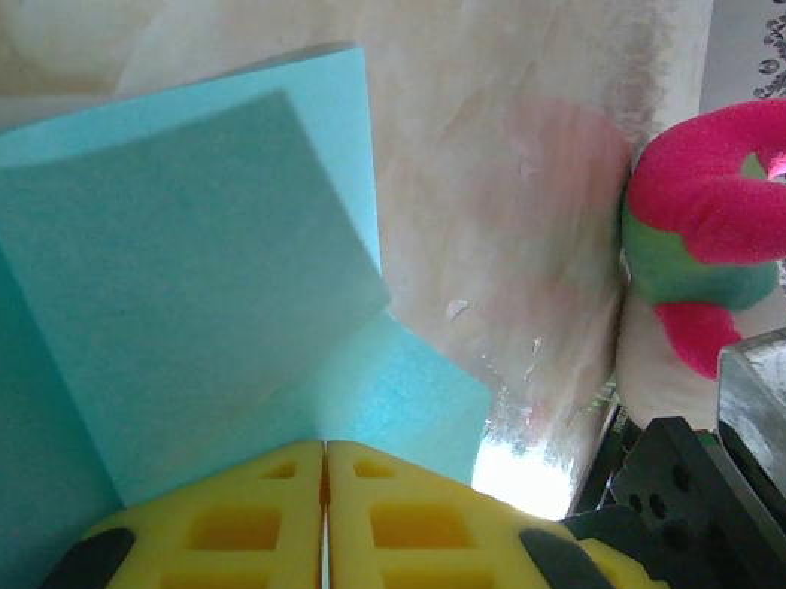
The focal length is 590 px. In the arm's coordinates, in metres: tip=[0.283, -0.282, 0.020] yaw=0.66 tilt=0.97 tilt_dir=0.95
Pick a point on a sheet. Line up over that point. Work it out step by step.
Sheet: pixel (151, 295)
Where the gripper would land: (287, 454)
Error right in the picture ≈ -0.027 m
Error up in the picture ≈ 0.035 m
Picture right, in the arm's axes = (cos(yaw), sin(yaw)) = (cos(0.66), sin(0.66)) = (0.790, 0.613)
Picture up, in the arm's axes = (-sin(yaw), cos(yaw)) = (-0.613, 0.790)
Move = error right · picture right + error up · picture up = -0.027 · (0.790, 0.613) + 0.035 · (-0.613, 0.790) = (-0.043, 0.011) m
New position = tip + move = (0.283, -0.282) + (-0.043, 0.011) = (0.240, -0.271) m
Distance to move = √((-0.043)² + 0.011²) = 0.044 m
Lined up already (within 0.02 m)? 0.044 ≥ 0.02, so no
